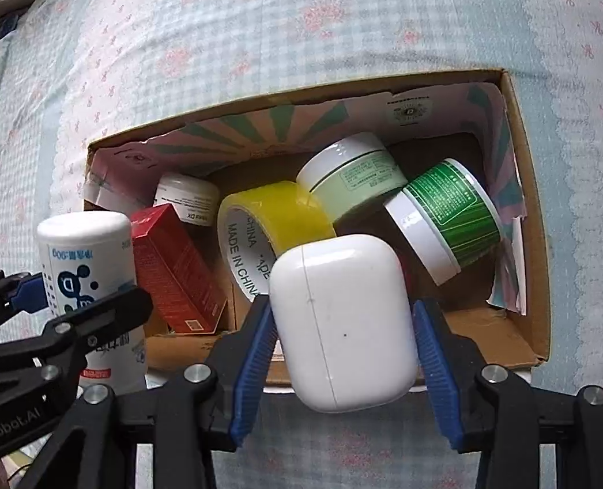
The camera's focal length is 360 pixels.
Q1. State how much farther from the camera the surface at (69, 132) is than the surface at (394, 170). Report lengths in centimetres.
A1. 18.5 cm

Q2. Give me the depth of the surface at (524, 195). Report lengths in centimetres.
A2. 15.5 cm

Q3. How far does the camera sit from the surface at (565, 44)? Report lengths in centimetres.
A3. 21.1 cm

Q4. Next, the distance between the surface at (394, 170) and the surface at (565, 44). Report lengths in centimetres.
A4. 21.6 cm

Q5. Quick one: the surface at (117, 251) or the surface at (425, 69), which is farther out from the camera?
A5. the surface at (425, 69)

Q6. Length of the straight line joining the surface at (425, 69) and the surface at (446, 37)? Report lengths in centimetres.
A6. 4.0 cm

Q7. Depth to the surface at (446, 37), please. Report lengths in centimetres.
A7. 24.9 cm

